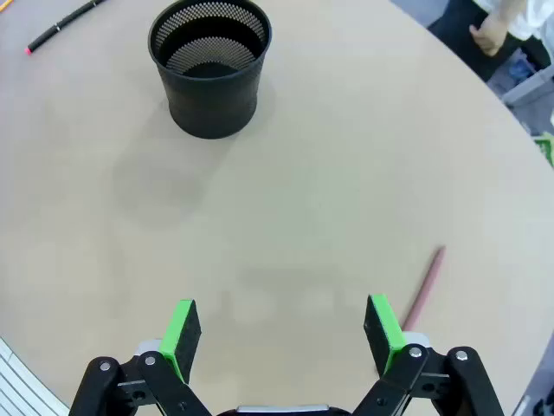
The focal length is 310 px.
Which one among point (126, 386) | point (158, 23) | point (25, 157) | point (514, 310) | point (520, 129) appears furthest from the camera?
point (520, 129)

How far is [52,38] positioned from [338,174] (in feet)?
1.205

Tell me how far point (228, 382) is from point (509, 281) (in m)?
0.336

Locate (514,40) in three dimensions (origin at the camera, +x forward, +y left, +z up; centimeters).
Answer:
(53.3, -59.7, 44.7)

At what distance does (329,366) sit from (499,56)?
860 mm

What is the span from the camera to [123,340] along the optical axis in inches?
9.30

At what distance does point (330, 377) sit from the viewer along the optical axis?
0.259 metres

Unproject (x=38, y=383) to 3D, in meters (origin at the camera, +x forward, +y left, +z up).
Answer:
(0.209, 0.232, -0.161)

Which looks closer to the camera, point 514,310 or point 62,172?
point 62,172

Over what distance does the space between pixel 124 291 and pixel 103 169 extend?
0.363 feet

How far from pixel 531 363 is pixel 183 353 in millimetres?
456

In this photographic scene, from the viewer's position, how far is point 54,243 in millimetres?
237

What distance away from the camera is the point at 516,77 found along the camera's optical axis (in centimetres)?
137.7

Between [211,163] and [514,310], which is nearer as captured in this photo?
[211,163]

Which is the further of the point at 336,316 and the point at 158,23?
the point at 336,316

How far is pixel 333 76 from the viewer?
301 mm

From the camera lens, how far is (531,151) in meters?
0.340

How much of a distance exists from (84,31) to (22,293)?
0.950 feet

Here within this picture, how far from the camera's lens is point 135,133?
262 millimetres

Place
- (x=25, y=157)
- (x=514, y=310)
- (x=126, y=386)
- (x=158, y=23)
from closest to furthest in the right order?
(x=126, y=386)
(x=158, y=23)
(x=25, y=157)
(x=514, y=310)

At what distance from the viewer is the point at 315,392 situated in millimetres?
255

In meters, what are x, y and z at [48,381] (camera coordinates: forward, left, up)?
(0.215, 0.222, -0.158)

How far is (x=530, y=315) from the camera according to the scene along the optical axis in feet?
0.999
